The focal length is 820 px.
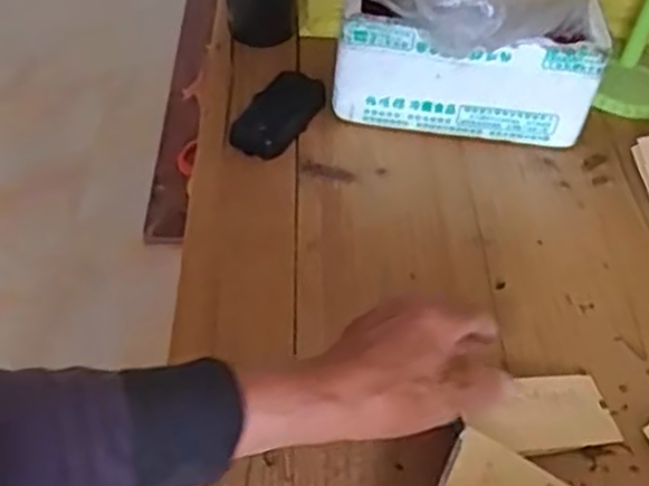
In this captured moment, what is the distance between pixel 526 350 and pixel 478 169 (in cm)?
19.9

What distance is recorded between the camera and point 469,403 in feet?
1.59

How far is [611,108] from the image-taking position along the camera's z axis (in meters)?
0.80

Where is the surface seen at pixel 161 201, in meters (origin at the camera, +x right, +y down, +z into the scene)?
(-0.272, -0.069, 1.368)

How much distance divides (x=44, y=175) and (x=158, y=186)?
21.9 cm

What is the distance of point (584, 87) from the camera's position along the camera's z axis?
699 mm

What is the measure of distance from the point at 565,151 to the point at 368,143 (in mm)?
179

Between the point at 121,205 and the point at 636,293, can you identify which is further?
the point at 121,205

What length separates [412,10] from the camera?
2.124ft

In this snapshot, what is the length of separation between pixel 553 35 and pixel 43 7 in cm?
140.6

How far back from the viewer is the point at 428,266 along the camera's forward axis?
2.074ft

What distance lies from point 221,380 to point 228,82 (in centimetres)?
41.4

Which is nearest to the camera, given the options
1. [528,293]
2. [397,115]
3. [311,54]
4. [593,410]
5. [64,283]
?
[593,410]

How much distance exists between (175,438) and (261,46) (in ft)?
1.63

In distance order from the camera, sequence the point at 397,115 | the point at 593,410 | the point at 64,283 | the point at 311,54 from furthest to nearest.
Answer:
the point at 64,283 → the point at 311,54 → the point at 397,115 → the point at 593,410

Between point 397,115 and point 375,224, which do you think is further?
point 397,115

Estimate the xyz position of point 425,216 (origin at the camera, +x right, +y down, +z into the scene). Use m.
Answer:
(0.081, -0.022, 0.669)

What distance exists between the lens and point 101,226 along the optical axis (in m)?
1.36

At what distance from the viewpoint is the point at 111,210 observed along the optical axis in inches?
54.15

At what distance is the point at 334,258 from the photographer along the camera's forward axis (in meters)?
0.64

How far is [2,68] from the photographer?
1.68 meters

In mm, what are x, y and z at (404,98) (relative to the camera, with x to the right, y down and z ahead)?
(71, -127, 723)

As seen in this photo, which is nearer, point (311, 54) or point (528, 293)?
point (528, 293)
